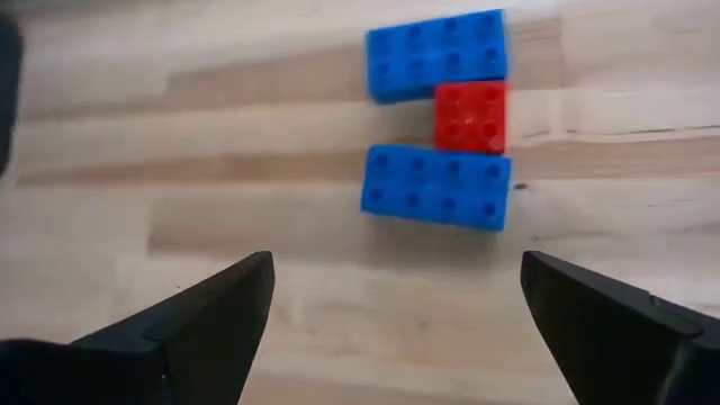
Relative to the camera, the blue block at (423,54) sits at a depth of 18 cm.
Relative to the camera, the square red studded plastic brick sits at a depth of 17 cm.
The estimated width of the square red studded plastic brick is 3 cm.
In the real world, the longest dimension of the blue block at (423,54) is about 7 cm.
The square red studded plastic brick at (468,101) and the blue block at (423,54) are 3 cm apart.
